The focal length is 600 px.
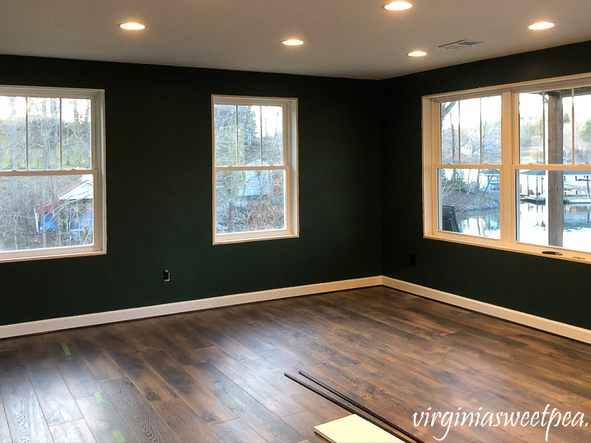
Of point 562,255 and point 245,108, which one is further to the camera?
point 245,108

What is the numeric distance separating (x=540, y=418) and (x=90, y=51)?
411cm

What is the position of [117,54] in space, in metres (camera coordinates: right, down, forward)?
(-1.47, -1.38, 4.87)

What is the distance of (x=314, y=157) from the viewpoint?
6.36 meters

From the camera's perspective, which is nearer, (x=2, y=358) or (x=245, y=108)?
(x=2, y=358)

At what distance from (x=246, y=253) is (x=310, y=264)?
2.56 ft

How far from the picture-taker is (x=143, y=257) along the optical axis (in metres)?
5.44

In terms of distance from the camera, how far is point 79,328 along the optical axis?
5123 millimetres

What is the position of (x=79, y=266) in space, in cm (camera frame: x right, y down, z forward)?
(-189, 39, 516)

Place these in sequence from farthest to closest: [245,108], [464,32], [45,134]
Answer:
[245,108] > [45,134] > [464,32]

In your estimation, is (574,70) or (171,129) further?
(171,129)

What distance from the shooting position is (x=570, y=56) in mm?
4682

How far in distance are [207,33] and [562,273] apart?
3331 millimetres

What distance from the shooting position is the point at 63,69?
5.01m

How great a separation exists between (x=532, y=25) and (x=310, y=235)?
310 centimetres

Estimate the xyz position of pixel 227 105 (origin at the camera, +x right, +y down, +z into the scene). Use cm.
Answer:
(-68, -115, 589)

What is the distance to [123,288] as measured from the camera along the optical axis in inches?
211

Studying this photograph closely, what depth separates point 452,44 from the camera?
462 centimetres

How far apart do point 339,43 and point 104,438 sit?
316cm

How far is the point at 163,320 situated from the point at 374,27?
3.11m

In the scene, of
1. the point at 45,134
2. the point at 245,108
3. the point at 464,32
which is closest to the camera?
the point at 464,32

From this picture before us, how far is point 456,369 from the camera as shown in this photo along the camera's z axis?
4046 millimetres

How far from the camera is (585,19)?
3895mm
